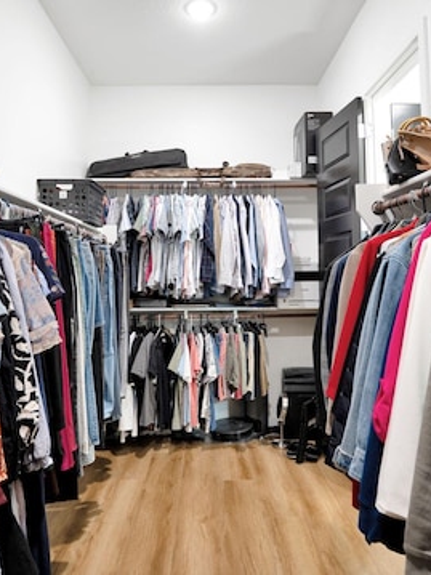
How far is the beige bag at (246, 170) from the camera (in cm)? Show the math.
Opposite edges: (221, 170), (271, 170)
Physical size: about 39.4 cm
Size in the image = 271 - 221 = 50 px
Focal length: about 410 px
Distance = focal length * physical size / size in the image = 410 * 39.4 / 50 = 323.1 cm
